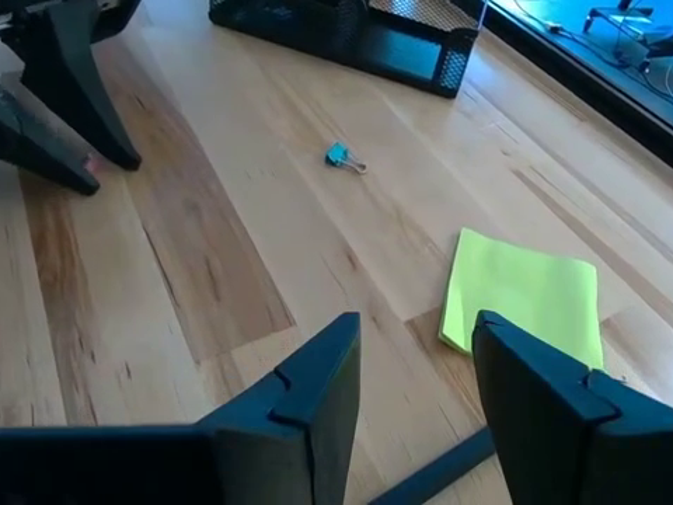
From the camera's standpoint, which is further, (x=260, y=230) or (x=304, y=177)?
(x=304, y=177)

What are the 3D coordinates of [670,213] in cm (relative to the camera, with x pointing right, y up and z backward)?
(22.8, 2.6, -29.0)

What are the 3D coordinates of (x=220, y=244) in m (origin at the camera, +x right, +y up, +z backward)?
(-0.054, 0.004, -0.225)

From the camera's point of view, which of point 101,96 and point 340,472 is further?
point 101,96

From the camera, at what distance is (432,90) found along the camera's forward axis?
1.127ft

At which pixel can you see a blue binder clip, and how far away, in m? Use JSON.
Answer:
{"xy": [338, 156], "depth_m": 0.274}

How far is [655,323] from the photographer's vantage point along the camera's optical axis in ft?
0.742

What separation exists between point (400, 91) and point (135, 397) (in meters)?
0.271

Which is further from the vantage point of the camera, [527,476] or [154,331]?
[154,331]

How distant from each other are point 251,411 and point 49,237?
0.633 ft

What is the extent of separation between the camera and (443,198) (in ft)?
0.880

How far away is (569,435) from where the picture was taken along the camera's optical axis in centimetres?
6.1

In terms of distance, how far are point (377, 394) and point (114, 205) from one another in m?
0.155

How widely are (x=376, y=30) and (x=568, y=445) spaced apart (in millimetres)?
400

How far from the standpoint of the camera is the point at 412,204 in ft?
0.859

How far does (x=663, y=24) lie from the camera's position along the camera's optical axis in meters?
2.600

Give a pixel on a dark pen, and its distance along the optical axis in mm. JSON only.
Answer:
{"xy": [424, 470], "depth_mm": 164}

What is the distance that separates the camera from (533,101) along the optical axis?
36.4 centimetres

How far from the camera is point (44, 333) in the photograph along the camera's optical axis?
0.185 m
